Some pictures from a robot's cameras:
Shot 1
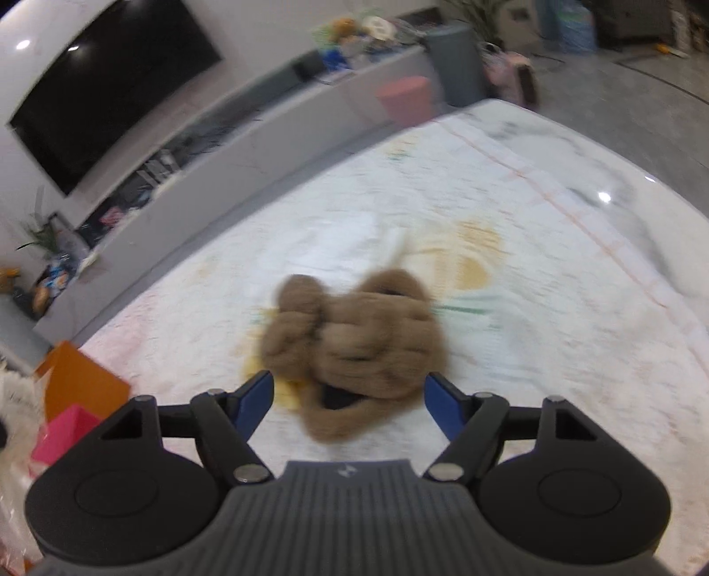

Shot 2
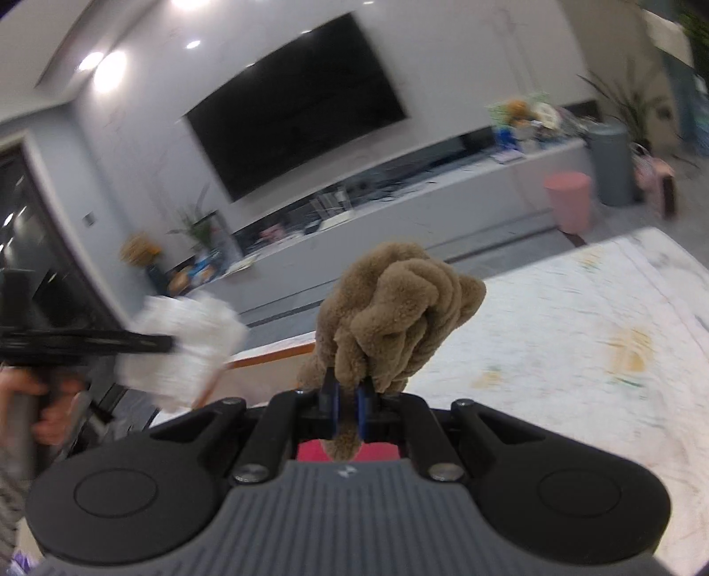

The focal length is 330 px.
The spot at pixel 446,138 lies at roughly 1.64 m from the camera.
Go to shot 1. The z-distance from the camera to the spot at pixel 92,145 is 1.20 m.
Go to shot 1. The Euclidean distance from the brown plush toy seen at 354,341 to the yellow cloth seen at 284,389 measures 0.08 m.
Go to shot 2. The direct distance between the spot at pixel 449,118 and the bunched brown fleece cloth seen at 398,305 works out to 1.84 m.
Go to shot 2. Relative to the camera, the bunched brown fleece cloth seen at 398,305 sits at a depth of 0.11 m.
